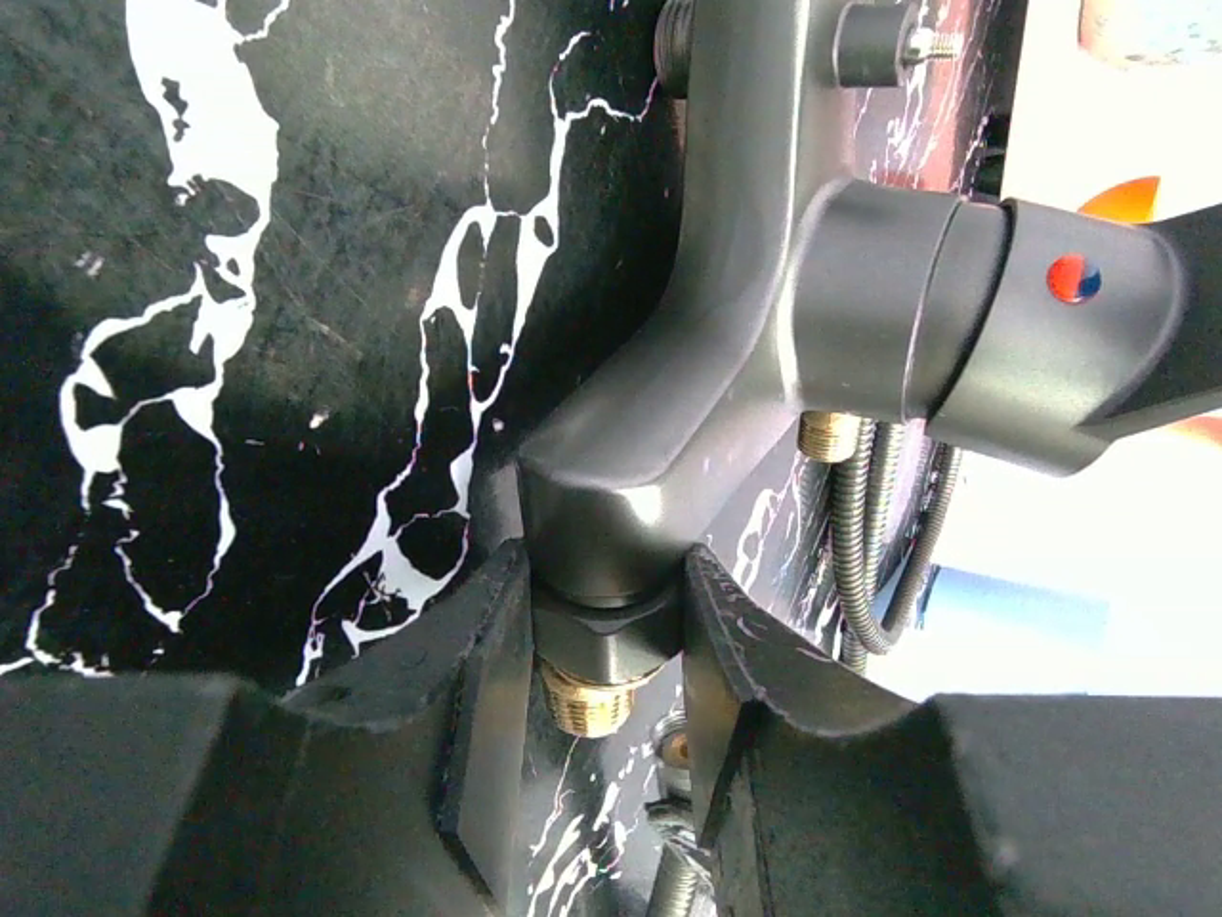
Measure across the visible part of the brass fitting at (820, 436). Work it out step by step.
True size ≈ 1.8 cm
Edge pixels: (798, 435), (855, 440)
Apparent size = sqrt((855 - 798)^2 + (440 - 435)^2) = 57 px
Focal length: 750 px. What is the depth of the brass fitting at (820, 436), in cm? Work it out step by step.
Depth = focal length * true size / apparent size = 750 * 1.8 / 57 = 23.7 cm
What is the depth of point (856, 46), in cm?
13.6
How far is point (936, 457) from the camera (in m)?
0.522
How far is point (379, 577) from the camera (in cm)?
12.7
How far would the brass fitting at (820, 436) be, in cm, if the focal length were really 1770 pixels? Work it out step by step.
Depth = focal length * true size / apparent size = 1770 * 1.8 / 57 = 55.9 cm
